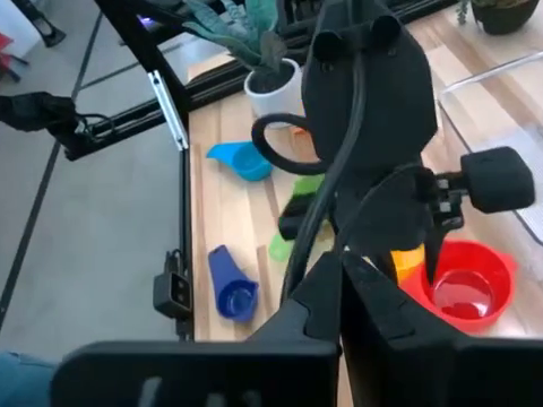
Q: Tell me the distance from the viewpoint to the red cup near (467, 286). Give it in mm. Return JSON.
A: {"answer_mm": 373}
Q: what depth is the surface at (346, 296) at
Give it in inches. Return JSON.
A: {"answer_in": 3.3}
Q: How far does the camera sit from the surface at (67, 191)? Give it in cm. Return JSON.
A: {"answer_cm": 239.5}
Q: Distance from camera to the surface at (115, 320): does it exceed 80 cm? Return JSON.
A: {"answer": true}
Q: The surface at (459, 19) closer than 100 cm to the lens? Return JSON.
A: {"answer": true}
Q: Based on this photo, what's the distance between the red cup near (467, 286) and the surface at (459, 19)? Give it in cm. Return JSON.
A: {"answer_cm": 51.1}
